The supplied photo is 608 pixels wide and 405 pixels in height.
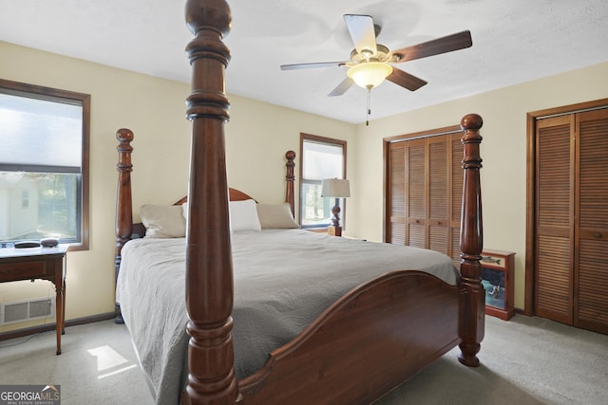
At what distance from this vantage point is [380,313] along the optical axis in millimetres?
1426

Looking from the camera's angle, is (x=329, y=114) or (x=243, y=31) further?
(x=329, y=114)

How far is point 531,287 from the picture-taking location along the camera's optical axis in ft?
10.0

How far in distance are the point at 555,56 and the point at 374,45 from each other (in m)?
1.87

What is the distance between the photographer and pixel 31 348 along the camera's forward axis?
226 centimetres

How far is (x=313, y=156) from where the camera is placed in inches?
179

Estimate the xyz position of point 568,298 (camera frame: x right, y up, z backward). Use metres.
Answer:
(2.58, -0.93, -2.83)

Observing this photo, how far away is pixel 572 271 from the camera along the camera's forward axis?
281cm

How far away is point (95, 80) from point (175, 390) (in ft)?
9.88

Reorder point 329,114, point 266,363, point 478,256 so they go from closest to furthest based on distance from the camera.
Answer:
point 266,363 < point 478,256 < point 329,114

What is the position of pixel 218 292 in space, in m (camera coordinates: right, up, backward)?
(-0.23, -0.25, -0.80)

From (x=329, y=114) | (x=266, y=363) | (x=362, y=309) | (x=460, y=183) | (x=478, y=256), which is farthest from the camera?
(x=329, y=114)

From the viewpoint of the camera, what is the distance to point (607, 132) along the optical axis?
2.65 metres

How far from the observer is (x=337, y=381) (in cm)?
127

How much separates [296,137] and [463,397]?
3.47 meters

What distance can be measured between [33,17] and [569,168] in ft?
15.5

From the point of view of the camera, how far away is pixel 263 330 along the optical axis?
1096 mm

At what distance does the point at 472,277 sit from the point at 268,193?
266 cm

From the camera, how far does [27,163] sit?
2561 mm

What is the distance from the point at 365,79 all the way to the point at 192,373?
2.07 metres

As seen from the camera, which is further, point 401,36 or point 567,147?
point 567,147

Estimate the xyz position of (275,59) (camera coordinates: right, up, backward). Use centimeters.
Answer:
(-27, 133, -269)

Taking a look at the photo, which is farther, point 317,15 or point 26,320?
point 26,320
